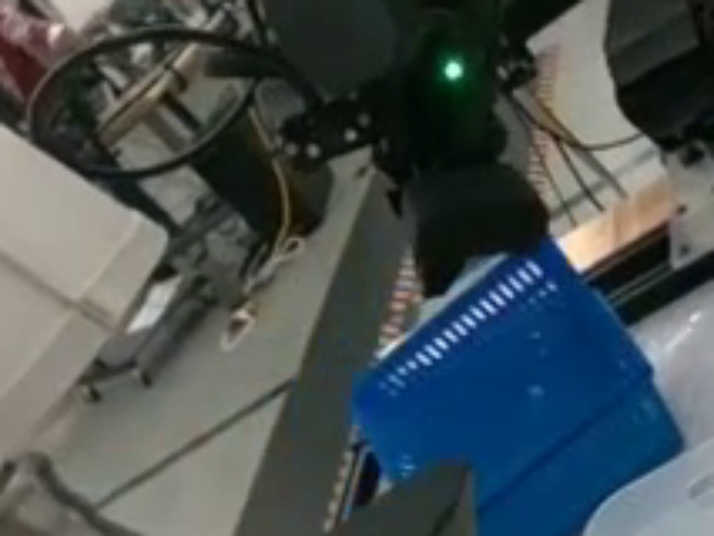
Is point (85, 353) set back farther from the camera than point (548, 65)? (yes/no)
No.

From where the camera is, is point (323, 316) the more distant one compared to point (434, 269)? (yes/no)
Yes.

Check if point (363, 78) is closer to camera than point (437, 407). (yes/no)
Yes.

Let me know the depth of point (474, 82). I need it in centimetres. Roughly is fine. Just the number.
50

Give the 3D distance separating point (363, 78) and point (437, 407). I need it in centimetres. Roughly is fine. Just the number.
20

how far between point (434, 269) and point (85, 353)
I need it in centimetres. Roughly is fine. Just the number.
15

